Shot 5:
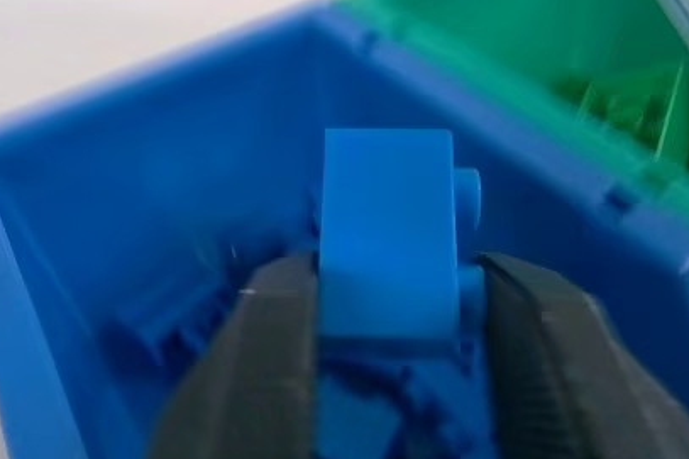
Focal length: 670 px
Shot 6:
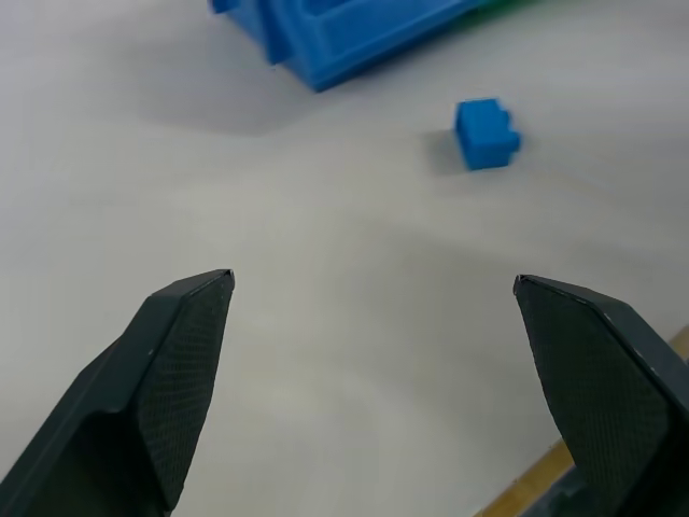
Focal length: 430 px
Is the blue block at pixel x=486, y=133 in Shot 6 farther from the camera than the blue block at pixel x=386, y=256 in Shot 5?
Yes.
